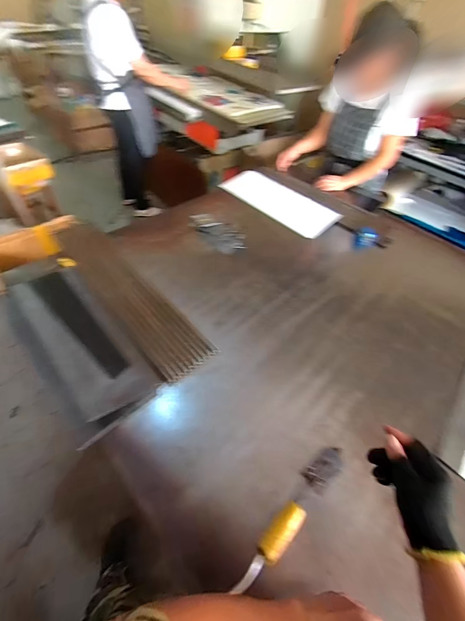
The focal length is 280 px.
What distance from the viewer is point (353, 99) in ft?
4.194

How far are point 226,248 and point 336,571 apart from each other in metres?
0.913

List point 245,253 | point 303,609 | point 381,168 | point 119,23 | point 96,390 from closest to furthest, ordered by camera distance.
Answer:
point 303,609 < point 96,390 < point 245,253 < point 381,168 < point 119,23

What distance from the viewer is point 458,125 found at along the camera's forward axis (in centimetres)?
199.3

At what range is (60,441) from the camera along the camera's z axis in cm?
124.9

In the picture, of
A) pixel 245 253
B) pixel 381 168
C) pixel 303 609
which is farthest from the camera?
pixel 381 168

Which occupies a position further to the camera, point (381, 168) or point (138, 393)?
point (381, 168)

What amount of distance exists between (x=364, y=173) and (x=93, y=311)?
1.420m

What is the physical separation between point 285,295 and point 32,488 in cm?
130.1

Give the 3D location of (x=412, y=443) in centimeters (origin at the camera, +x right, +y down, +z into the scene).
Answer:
(25.6, 18.9, 40.4)

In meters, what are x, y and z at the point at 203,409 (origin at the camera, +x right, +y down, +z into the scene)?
(-0.070, 0.240, 0.685)

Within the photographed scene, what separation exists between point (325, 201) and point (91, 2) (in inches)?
71.80

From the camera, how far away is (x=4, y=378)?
4.978ft

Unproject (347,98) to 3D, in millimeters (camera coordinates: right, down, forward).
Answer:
(530, -972, 1303)

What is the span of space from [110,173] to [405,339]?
252.0cm

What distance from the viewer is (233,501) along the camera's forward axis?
0.591 meters

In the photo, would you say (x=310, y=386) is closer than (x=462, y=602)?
No

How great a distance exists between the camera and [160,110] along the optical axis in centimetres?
199.3

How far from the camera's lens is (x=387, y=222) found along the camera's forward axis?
4.362ft

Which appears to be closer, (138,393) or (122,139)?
(138,393)

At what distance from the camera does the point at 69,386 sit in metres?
0.651

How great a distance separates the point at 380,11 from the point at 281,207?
78.1 cm

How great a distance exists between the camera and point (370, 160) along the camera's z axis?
55.53 inches
